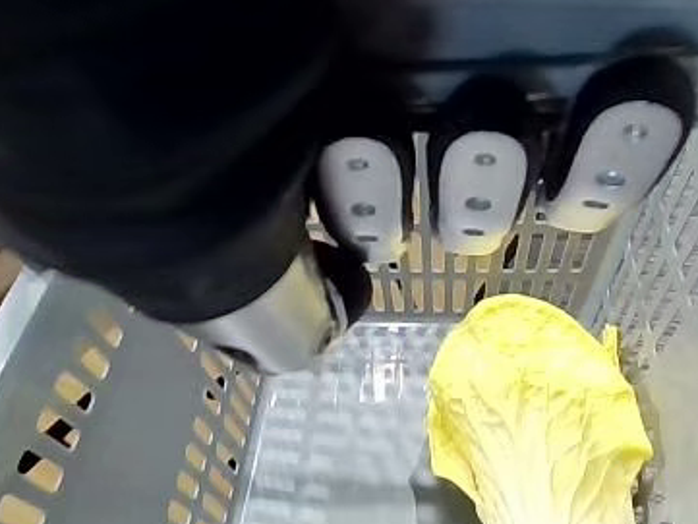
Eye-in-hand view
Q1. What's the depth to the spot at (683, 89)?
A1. 69 mm

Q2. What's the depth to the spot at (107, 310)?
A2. 225 mm

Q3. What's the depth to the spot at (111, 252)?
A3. 67 mm

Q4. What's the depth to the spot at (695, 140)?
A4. 206 mm

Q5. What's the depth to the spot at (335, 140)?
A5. 79 mm

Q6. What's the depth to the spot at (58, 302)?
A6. 200 mm

